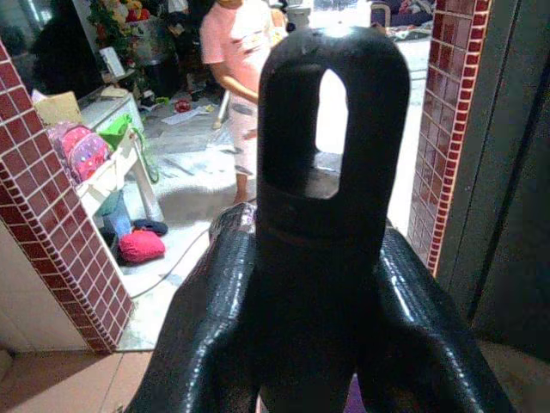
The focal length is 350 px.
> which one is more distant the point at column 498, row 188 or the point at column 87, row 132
The point at column 87, row 132.
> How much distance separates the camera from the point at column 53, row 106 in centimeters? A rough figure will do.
Approx. 113 cm.
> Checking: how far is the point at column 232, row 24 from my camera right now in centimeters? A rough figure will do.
Approx. 115 cm.
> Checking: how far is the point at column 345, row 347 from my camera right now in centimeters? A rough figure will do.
Approx. 7 cm.
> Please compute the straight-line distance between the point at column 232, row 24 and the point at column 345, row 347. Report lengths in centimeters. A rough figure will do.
Approx. 126 cm.
